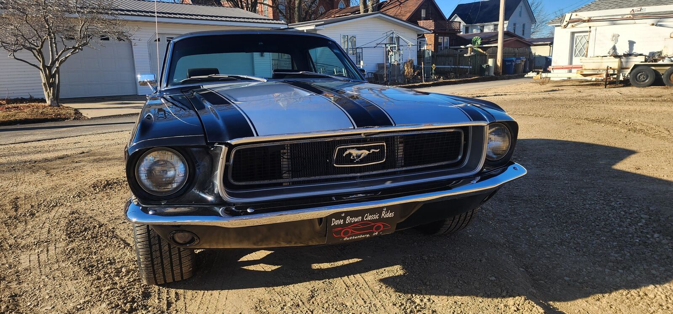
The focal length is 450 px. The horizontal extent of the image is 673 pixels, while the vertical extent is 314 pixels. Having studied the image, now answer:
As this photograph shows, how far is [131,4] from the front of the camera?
55.6ft

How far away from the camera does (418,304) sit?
2338mm

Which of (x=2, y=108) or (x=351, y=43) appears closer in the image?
(x=2, y=108)

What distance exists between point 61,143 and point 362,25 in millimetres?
19999

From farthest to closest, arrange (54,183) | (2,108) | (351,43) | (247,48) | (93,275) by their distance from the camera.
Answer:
1. (351,43)
2. (2,108)
3. (54,183)
4. (247,48)
5. (93,275)

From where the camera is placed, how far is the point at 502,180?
2.51 m

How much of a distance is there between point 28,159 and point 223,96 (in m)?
4.75

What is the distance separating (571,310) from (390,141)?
4.06ft

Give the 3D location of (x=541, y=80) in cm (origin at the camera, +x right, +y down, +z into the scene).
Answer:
(873, -328, 1908)

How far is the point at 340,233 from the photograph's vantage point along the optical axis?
7.20ft

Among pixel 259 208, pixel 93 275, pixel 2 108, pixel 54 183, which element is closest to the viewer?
pixel 259 208

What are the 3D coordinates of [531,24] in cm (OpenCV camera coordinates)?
(2440, -1662, 5606)

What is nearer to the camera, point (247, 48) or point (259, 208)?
point (259, 208)

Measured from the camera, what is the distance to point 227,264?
2.84 meters

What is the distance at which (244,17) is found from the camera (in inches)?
774

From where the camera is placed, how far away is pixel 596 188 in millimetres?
4148

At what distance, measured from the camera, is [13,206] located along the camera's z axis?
3967mm

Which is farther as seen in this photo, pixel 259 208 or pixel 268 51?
pixel 268 51

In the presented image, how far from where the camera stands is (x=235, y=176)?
2.13 meters

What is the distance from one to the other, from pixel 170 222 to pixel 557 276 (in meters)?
2.13

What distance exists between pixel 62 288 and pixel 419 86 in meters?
19.0

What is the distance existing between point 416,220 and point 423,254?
2.07 feet

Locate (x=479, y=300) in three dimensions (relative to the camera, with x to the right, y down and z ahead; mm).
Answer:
(758, 759, 2365)
